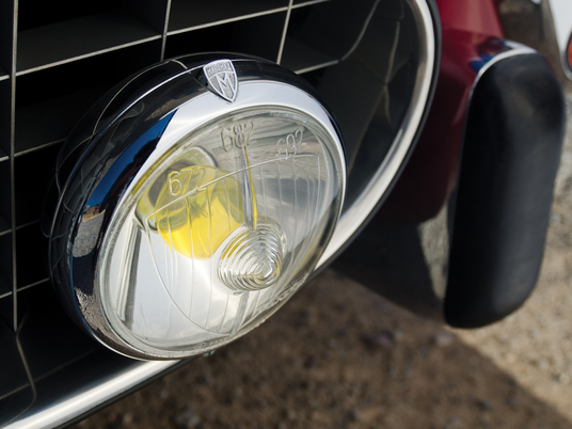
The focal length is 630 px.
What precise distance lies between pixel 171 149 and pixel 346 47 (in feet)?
1.69

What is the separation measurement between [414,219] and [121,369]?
0.74m

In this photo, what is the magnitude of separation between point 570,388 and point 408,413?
56 cm

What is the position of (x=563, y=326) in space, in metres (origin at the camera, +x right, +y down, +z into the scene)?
(0.99, 0.40, 2.27)

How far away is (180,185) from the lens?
0.85 meters

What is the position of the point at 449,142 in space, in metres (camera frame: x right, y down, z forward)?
(0.34, -0.15, 1.33)

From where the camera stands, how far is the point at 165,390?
1875mm

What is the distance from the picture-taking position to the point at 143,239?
872mm

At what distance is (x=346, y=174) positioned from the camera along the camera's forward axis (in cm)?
106

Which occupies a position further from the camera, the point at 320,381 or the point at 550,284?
the point at 550,284

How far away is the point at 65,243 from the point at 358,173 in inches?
25.7

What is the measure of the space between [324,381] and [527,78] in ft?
3.69

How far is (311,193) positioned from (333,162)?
0.20 feet

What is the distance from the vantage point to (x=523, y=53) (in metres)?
1.29

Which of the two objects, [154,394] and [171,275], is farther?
[154,394]

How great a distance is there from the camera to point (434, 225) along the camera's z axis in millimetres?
1432

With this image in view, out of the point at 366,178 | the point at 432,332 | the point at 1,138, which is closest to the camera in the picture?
the point at 1,138

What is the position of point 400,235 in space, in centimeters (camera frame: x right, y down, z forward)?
(27, 5, 150)

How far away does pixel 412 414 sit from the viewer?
192 centimetres

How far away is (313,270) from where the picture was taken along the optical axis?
1214 millimetres

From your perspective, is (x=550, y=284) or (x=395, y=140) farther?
(x=550, y=284)

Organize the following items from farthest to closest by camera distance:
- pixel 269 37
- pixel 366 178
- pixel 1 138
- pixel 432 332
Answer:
pixel 432 332
pixel 366 178
pixel 269 37
pixel 1 138

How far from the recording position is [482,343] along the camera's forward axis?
217 centimetres
